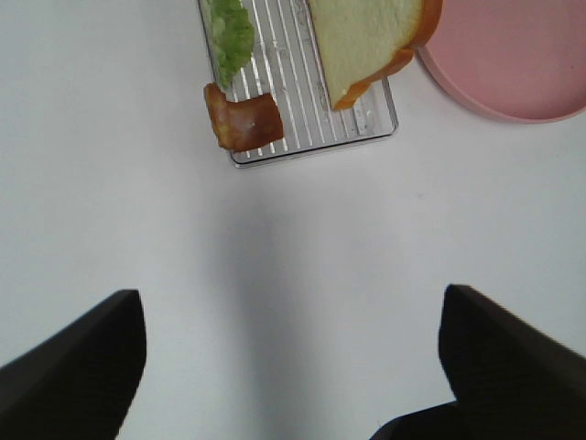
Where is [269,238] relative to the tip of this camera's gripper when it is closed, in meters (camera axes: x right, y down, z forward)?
(-0.018, 0.001, 0.254)

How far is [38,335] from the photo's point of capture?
342 millimetres

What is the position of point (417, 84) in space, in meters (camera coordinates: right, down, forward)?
(0.114, -0.104, 0.410)

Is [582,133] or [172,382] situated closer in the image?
[172,382]

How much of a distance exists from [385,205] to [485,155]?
0.105 meters

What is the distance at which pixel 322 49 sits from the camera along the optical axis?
0.388 metres

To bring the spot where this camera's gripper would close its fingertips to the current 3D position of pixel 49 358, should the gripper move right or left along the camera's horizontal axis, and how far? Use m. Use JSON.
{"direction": "left", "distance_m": 0.044}

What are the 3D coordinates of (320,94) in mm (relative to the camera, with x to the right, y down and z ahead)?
(26, -92, 395)

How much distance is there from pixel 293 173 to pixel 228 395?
0.185 metres

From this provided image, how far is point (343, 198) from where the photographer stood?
38.8 centimetres

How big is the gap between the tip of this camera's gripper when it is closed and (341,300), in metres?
0.265

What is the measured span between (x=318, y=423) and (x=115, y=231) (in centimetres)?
22.2

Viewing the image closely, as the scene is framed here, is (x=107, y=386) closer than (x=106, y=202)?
Yes

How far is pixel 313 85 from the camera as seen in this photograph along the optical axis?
0.396 m

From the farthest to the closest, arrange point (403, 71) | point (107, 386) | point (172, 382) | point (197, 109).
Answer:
point (403, 71), point (197, 109), point (172, 382), point (107, 386)

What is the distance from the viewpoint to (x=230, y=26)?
38.0 centimetres

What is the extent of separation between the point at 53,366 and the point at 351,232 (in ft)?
1.045

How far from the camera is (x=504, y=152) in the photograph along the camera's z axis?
1.355ft

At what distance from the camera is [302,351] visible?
367 mm

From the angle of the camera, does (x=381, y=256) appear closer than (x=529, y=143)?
Yes

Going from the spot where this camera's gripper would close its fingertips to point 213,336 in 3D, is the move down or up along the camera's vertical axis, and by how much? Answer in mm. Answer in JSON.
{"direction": "down", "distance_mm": 77}

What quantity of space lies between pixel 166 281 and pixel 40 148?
5.66 inches

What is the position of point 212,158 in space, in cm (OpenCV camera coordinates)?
(-6.6, -3.5, 37.7)

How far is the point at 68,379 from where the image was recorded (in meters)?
0.082

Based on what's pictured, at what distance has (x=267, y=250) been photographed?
1.225 ft

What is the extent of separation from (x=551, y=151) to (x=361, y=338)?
24.5 cm

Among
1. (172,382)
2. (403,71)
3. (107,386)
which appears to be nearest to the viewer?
(107,386)
